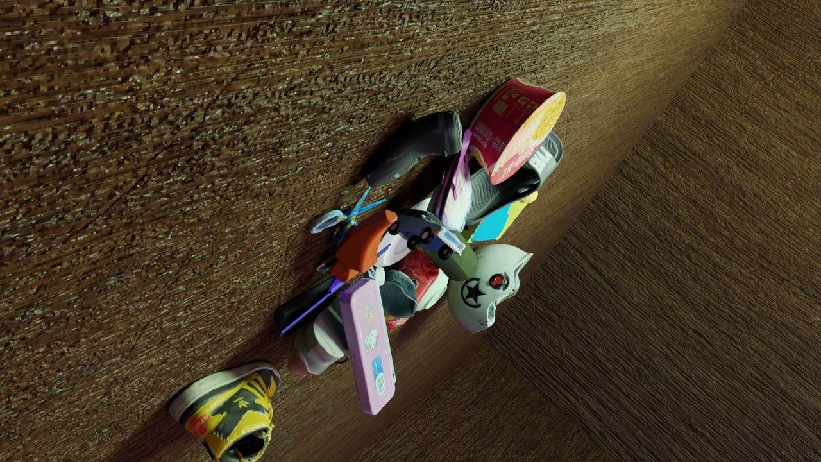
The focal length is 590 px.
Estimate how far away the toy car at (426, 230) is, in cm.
87.3
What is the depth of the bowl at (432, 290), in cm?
126.4
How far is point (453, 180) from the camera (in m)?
0.876
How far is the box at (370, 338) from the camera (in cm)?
93.7
